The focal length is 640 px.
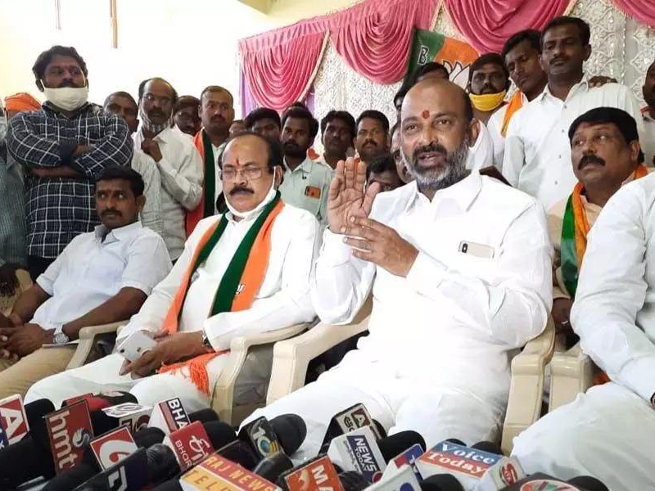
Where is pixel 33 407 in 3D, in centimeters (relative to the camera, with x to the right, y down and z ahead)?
(-54, 30, 117)

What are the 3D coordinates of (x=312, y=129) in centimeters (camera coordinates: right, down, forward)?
(-11, -82, 450)

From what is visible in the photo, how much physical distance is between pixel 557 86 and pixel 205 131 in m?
2.42

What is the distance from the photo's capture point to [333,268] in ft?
7.27

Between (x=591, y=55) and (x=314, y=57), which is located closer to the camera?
(x=591, y=55)

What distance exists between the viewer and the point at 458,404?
69.2 inches

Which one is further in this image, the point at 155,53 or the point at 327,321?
the point at 155,53

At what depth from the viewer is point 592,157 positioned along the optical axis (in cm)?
260

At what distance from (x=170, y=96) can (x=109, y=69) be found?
615 centimetres

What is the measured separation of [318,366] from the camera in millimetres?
2979

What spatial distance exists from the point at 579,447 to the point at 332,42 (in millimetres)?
6807

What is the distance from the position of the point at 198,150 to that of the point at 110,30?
6581 mm

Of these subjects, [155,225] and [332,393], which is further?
[155,225]

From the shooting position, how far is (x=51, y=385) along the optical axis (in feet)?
7.68

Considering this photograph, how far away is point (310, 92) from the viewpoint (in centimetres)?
789

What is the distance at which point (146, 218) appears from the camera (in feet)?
12.6

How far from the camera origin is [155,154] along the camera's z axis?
4.16 meters

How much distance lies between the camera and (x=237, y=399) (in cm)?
225

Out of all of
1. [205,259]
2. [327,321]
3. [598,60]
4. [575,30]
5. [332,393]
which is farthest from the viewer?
[598,60]

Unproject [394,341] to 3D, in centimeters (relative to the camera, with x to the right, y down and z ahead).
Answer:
(21, 31, 204)

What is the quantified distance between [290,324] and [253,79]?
6.57m

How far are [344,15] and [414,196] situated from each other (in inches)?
225

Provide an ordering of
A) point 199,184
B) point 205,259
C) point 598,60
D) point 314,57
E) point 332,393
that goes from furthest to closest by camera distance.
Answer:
point 314,57, point 598,60, point 199,184, point 205,259, point 332,393
